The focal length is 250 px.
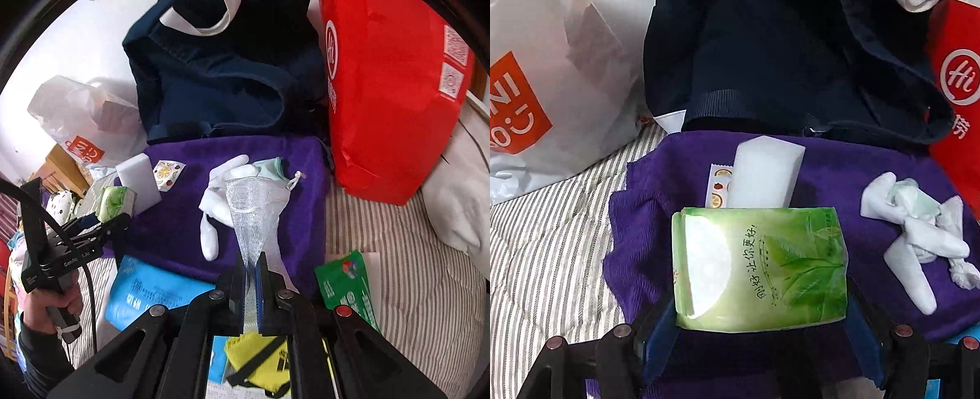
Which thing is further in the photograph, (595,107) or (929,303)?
(595,107)

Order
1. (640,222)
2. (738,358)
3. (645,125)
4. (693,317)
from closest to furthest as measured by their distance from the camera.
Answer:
(693,317), (738,358), (640,222), (645,125)

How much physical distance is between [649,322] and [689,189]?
0.146 metres

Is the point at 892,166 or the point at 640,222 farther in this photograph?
the point at 892,166

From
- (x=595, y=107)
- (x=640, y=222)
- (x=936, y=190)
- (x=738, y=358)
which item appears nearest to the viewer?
(x=738, y=358)

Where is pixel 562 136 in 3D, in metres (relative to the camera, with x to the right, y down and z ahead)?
(-0.165, -0.061, 0.194)

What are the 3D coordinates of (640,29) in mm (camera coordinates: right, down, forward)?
(-133, -227, 268)

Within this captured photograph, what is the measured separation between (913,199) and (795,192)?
0.116 m

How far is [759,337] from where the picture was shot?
0.450 feet

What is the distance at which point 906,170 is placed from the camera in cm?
25.2

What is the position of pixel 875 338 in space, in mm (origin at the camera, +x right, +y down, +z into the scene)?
(45, 45, 64)

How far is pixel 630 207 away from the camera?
6.53 inches

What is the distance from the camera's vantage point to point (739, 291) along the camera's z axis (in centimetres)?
9.3

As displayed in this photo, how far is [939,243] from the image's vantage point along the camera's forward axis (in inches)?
5.70

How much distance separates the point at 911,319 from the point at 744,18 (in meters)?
0.340

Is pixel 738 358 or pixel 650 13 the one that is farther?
pixel 650 13

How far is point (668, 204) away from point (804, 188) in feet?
0.423

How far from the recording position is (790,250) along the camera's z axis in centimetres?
10.1

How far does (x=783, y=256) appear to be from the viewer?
0.100 m

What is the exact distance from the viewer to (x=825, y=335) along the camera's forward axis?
13.6 cm

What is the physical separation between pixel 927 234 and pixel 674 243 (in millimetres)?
180

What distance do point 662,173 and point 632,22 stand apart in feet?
0.798

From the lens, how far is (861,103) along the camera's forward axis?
0.273 metres
